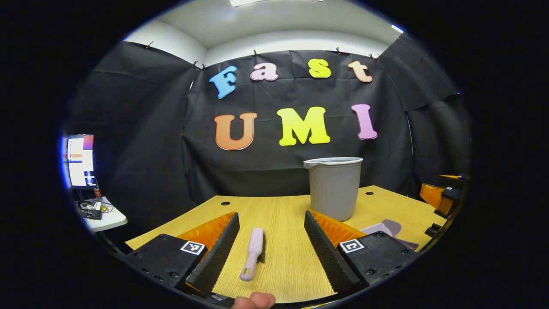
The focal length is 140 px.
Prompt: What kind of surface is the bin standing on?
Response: A light wood-grain tabletop

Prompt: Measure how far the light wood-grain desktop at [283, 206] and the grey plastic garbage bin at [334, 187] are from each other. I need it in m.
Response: ~0.300 m

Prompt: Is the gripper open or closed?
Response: The gripper is open.

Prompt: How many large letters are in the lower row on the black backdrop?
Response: There are three letters in the lower row.

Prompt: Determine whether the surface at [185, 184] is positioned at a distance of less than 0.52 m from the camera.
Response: no

